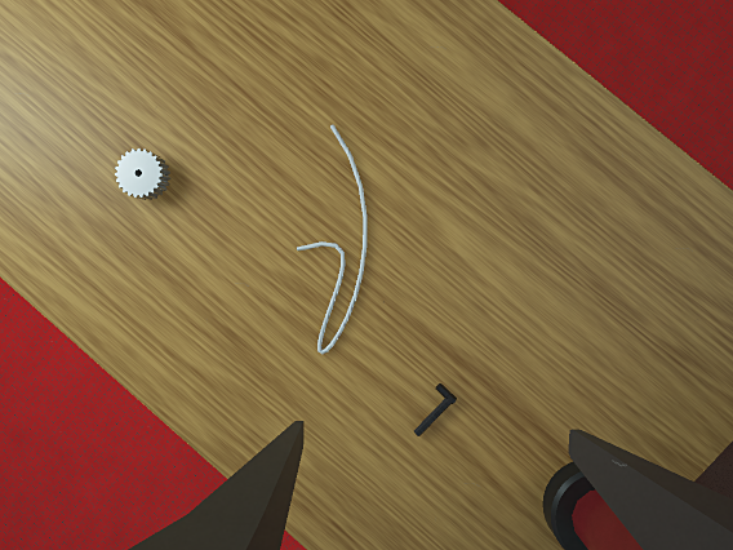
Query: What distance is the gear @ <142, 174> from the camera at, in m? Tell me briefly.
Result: Roughly 0.364 m.
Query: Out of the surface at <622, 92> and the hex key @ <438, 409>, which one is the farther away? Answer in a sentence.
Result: The surface at <622, 92> is deeper.
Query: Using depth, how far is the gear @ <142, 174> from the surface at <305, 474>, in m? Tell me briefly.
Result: approx 0.328 m
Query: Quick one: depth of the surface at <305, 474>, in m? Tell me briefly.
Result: 0.386 m, roughly.
